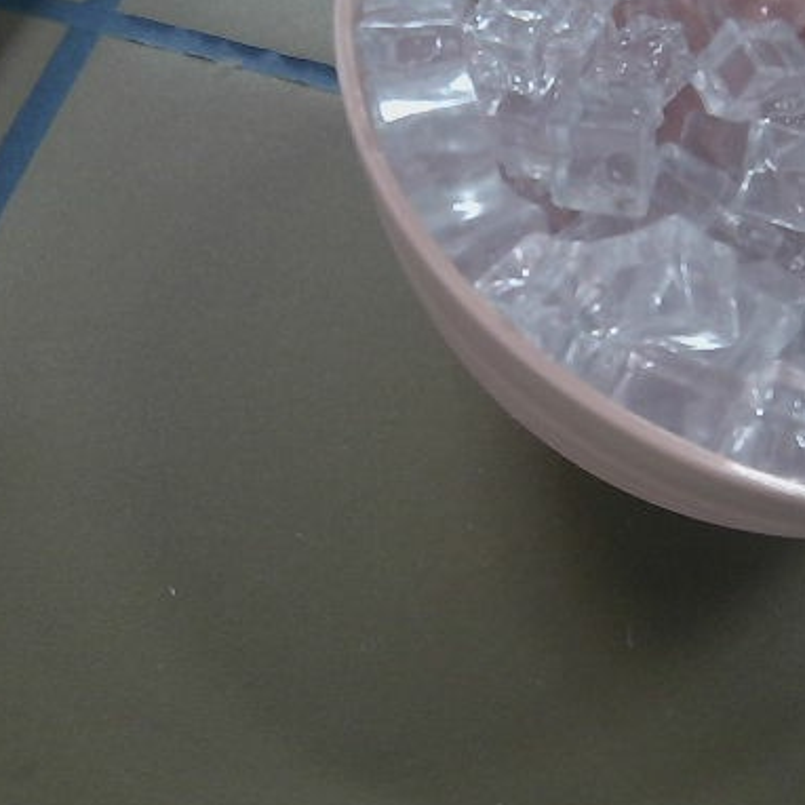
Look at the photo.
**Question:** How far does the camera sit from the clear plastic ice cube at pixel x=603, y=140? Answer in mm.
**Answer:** 225 millimeters.

